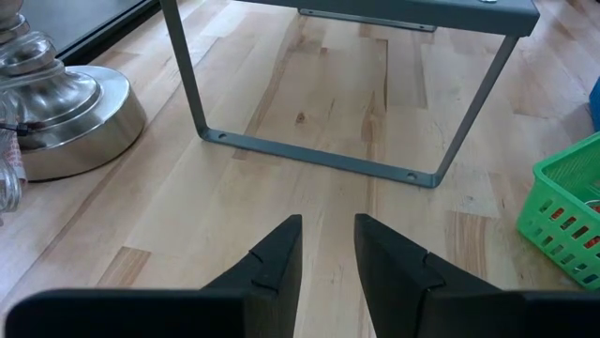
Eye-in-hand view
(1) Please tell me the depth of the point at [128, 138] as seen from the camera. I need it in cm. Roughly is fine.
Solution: 27 centimeters.
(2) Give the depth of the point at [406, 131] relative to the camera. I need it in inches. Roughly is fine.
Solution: The depth is 12 inches.
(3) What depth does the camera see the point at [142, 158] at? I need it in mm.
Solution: Close to 265 millimeters.
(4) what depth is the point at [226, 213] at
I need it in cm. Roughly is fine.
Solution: It's 23 centimeters away.
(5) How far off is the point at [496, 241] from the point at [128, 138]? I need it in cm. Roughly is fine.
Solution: Around 31 centimeters.
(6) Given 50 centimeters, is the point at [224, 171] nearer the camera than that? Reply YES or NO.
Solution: YES
